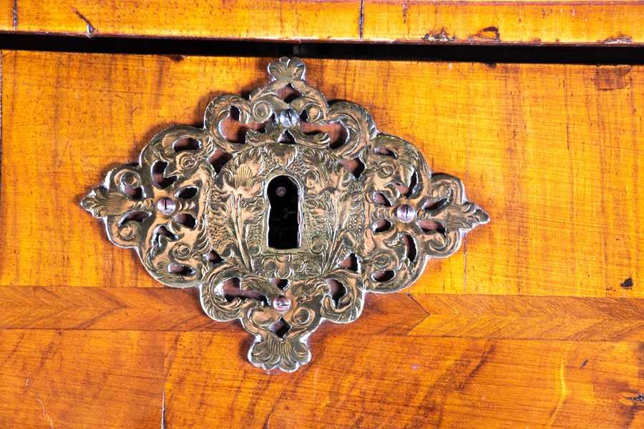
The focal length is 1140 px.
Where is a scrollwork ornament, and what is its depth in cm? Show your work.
Location: (232, 212)
Edge pixels: (81, 204), (487, 221)
Span in the image = √((487 − 81)² + (221 − 204)²) = 406 px
Physical span ≈ 13.4 cm
Depth = focal length × physical span / span in the image = 1140 × 13.4 / 406 = 37.6 cm
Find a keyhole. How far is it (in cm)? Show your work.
Location: (283, 214)
Edge pixels: (282, 176), (284, 248)
Span in the image = √((284 − 282)² + (248 − 176)²) = 72 px
Physical span ≈ 2.4 cm
Depth = focal length × physical span / span in the image = 1140 × 2.4 / 72 = 38.0 cm
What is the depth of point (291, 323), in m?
0.37
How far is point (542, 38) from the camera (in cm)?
36.9
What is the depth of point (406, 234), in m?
0.38
